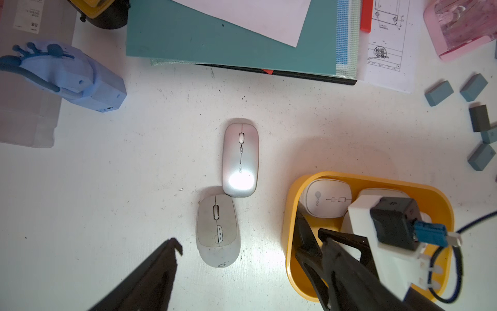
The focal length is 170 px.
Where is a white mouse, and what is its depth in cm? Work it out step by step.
Location: (218, 230)
Edge pixels: (196, 234), (239, 228)
Apparent size = √((239 − 196)² + (234 − 228)²) = 43 px
Real size ≈ 6.2 cm
Depth = focal length × real size / apparent size = 170 × 6.2 / 43 = 24.5 cm
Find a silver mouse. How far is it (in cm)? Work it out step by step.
Location: (240, 149)
Edge pixels: (222, 159), (258, 161)
Apparent size = √((258 − 222)² + (161 − 159)²) = 36 px
Real size ≈ 5.5 cm
Depth = focal length × real size / apparent size = 170 × 5.5 / 36 = 26.0 cm
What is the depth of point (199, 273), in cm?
28.0
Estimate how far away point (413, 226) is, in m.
0.14
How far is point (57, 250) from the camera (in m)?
0.26
